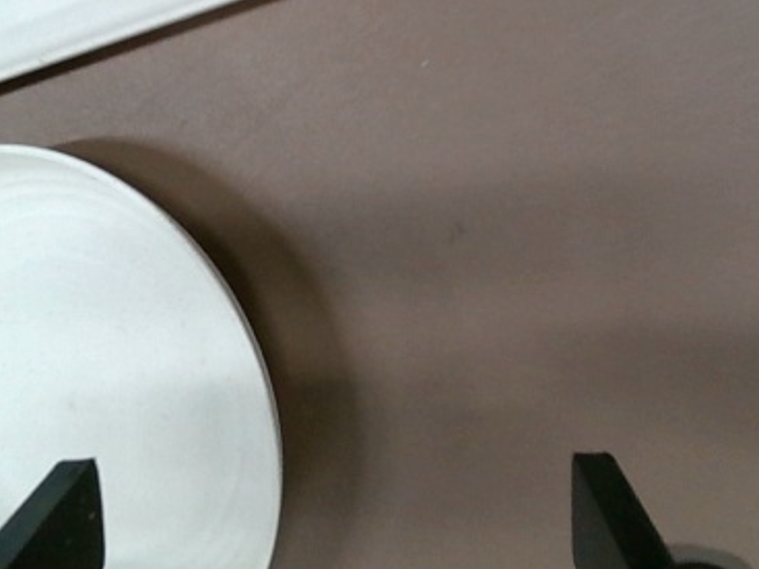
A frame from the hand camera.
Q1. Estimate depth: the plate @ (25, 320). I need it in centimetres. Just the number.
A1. 29.7

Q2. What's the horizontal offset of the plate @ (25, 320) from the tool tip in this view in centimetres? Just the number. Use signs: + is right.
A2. -12.4

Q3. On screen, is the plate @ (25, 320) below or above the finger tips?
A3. above

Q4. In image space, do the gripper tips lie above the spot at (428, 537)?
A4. yes

